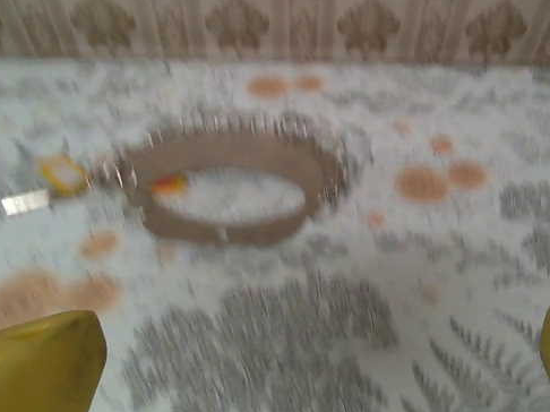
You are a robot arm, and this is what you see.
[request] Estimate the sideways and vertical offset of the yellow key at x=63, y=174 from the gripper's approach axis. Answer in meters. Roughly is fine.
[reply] Move 0.20 m left and 0.08 m down.
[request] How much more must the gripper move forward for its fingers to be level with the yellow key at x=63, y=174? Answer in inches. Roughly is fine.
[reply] The yellow key at x=63, y=174: 9 in.
